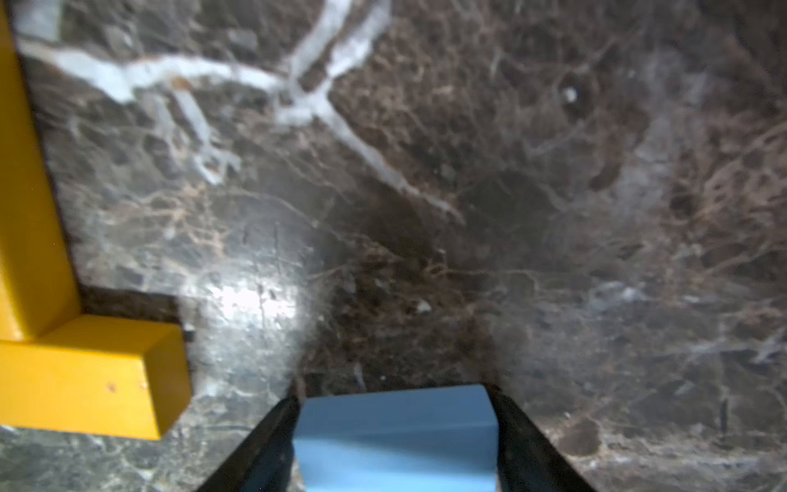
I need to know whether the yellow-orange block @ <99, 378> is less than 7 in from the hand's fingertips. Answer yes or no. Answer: yes
